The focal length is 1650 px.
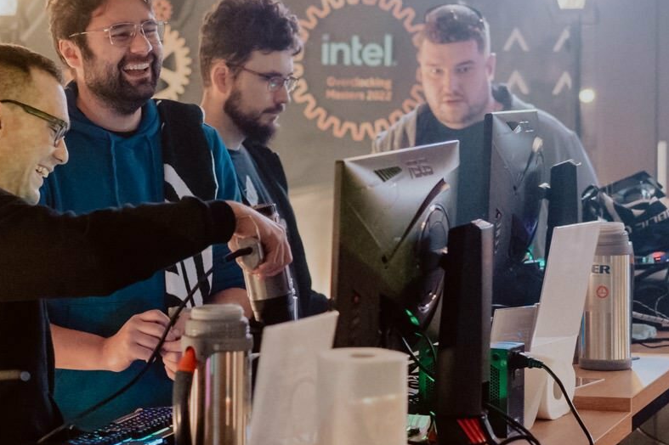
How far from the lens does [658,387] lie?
3310 mm

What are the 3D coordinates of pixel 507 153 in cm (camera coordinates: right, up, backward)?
(33, 13, -316)

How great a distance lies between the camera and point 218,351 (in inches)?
88.9

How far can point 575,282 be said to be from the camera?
9.60 ft

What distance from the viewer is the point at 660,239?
3.96 metres

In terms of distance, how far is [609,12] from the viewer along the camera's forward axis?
562 cm

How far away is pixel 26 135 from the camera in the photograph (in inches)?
105

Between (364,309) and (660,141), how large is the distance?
332 centimetres

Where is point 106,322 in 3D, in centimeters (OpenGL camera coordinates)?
(-43, -19, -312)

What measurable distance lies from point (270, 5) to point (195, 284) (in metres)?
0.78

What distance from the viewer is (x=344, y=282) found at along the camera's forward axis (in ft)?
8.04

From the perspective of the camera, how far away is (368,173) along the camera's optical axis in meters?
2.48

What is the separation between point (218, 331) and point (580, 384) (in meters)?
1.19

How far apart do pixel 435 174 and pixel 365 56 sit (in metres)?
3.09

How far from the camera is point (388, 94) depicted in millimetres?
5767

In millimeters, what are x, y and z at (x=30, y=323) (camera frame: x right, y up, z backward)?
(-476, -159, -2567)

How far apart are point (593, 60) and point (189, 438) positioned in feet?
11.8
